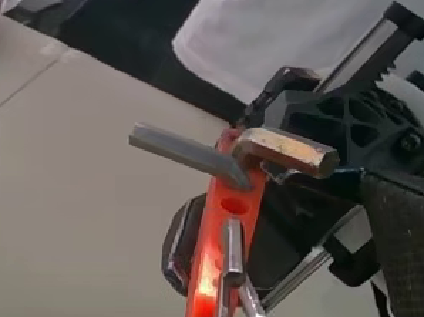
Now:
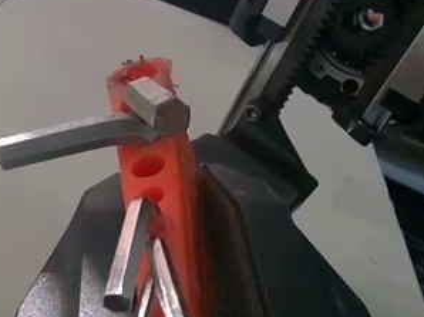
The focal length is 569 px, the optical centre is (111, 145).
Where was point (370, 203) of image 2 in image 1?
[356, 309]
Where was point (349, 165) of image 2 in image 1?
hidden
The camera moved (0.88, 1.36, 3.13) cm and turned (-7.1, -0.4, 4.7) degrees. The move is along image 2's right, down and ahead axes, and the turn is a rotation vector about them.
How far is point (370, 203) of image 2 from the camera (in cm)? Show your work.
Same point in image 1: (356, 309)
Lens distortion: small
With the camera's turn undone = (356, 309) rotated by (7.1, 0.4, -4.7) degrees = (364, 215)
Shift in y = 215 - 203 = 12 px
Pixels from centre = 215 - 145 = 70 px
Depth = (focal length × move down - pixels from centre × move ahead) / shift = (569 × 1.36 - 70 × 3.13) / 12 = (773.84 - 219.1) / 12 = 554.74 / 12 = 46.2 cm
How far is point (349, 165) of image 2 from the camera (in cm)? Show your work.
Same point in image 1: hidden, so can't triangulate
Depth ≈ 49.2 cm
